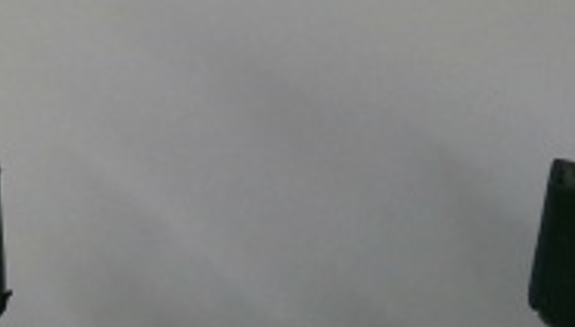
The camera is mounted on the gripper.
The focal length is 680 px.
Seen from the camera, which is farther off, point [82, 322] or point [188, 51]? Point [188, 51]
Let me check the distance from point [396, 88] to point [188, 51]. 52 millimeters
i need the depth for point [35, 32] 172 millimeters
